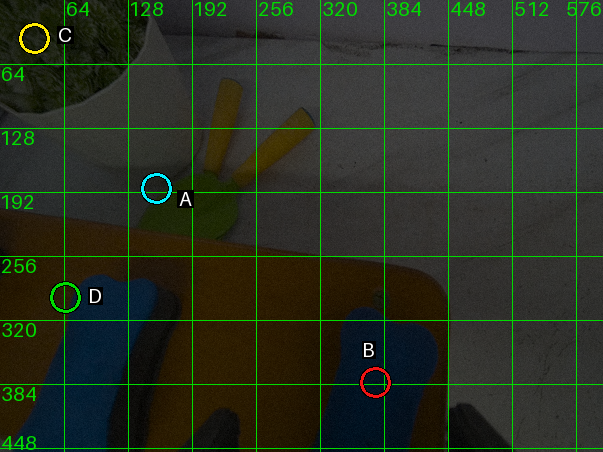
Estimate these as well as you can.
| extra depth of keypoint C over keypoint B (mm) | 144 |
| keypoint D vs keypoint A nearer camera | keypoint D |
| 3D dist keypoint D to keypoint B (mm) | 156 |
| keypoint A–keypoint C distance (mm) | 151 |
